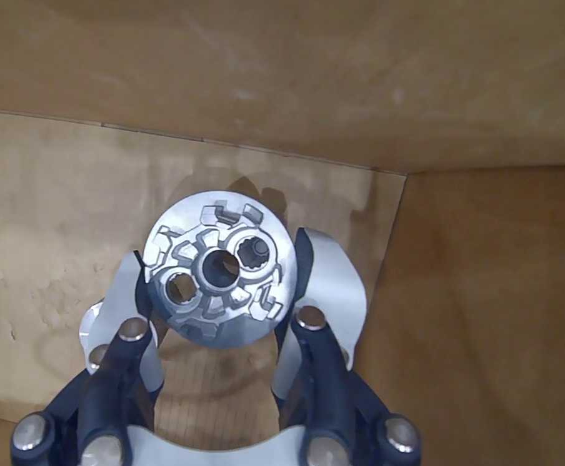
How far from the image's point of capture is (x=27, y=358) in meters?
0.176

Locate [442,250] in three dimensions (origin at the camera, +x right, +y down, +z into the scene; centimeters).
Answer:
(6.9, 0.9, 14.4)

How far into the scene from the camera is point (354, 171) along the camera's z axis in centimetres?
17.6

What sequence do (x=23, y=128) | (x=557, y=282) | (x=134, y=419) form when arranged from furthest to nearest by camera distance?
(x=23, y=128), (x=557, y=282), (x=134, y=419)

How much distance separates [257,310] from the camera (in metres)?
0.105

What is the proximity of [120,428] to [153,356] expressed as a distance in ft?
0.082

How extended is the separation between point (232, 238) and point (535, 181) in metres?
0.100

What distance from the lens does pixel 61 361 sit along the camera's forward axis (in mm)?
179

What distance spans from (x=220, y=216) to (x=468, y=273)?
0.098 m

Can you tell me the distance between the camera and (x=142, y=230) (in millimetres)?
168

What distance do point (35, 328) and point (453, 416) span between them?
23.1 cm

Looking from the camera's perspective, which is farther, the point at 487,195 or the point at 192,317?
the point at 487,195

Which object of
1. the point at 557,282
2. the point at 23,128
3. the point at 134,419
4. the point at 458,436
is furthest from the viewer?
the point at 23,128

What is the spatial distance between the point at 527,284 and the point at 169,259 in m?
0.116

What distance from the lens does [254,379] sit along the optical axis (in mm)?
195

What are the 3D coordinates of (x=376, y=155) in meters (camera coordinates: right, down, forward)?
(0.039, -0.032, 0.137)

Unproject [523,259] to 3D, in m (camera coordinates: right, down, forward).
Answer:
(0.075, 0.009, 0.105)

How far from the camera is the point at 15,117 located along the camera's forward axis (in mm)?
147

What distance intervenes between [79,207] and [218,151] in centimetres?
8.8

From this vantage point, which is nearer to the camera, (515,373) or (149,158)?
(515,373)

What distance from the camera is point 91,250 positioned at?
0.167 m

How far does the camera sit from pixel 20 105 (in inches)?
4.81

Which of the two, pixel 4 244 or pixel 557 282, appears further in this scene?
pixel 4 244
